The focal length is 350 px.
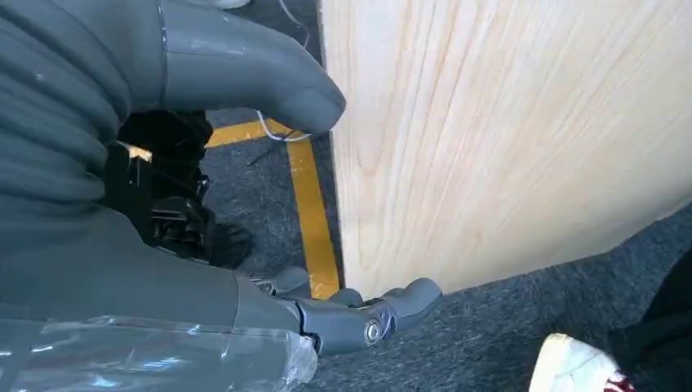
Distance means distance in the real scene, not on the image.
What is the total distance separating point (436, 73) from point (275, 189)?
0.691 m

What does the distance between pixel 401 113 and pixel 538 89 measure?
10.7cm

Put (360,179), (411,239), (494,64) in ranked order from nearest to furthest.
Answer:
1. (494,64)
2. (360,179)
3. (411,239)

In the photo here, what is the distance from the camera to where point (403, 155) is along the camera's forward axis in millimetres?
289

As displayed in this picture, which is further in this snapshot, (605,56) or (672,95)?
(672,95)

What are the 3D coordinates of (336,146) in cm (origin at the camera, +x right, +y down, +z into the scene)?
(-0.7, -3.8, 26.0)

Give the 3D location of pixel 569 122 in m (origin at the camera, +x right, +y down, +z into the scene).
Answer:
(0.196, -0.066, 0.307)

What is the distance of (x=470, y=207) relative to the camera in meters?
0.407

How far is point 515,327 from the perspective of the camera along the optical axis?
0.705m

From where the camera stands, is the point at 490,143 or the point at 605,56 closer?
the point at 605,56

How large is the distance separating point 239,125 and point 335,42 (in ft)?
2.785

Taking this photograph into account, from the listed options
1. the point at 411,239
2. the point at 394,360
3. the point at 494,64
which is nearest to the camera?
the point at 494,64

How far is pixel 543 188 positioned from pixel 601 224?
28.0cm

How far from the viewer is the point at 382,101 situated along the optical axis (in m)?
0.232

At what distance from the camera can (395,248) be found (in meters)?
0.459

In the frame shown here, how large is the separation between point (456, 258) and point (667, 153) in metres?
0.291

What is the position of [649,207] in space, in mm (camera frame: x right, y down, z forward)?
(497, 14, 572)

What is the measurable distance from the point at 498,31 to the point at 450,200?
20.1cm

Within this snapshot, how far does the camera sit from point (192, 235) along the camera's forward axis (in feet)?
1.212

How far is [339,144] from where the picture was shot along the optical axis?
0.258 metres

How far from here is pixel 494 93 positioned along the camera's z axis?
0.827 feet

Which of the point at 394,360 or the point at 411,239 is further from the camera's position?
the point at 394,360

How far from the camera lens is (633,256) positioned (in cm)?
78.2
